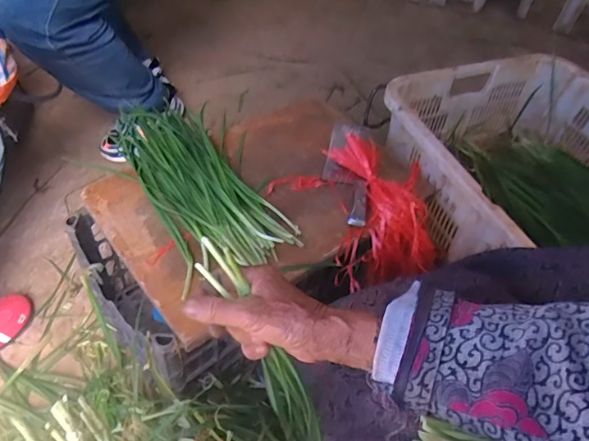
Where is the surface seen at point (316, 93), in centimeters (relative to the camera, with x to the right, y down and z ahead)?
(7.9, -46.4, 168.2)

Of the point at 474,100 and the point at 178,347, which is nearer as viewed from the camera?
the point at 178,347

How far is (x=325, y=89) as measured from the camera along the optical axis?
1.672 meters

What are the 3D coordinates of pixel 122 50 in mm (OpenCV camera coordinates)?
(-390, -386, 1050)

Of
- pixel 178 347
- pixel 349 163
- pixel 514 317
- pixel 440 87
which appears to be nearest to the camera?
pixel 514 317

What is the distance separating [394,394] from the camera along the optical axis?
0.358m

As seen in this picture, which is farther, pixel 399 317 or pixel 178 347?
pixel 178 347

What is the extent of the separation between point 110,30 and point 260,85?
2.173 ft

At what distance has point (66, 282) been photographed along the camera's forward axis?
3.271 feet

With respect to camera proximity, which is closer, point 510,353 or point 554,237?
point 510,353

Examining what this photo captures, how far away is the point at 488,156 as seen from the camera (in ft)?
3.355

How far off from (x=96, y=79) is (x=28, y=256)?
426mm

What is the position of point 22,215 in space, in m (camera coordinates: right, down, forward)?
(-0.664, -0.013, 1.129)

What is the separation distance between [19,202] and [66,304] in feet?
1.209

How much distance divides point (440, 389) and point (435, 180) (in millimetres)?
608

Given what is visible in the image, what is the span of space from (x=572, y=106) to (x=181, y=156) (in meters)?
0.882

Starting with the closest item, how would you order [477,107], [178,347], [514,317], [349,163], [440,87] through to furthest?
[514,317] < [178,347] < [349,163] < [440,87] < [477,107]

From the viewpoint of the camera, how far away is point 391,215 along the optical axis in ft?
2.559

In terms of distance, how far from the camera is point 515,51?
2.162 metres

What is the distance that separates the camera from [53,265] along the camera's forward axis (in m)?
1.033

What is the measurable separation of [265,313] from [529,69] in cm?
93.8

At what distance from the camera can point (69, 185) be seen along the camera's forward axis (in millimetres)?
1288

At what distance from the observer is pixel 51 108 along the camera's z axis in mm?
1423
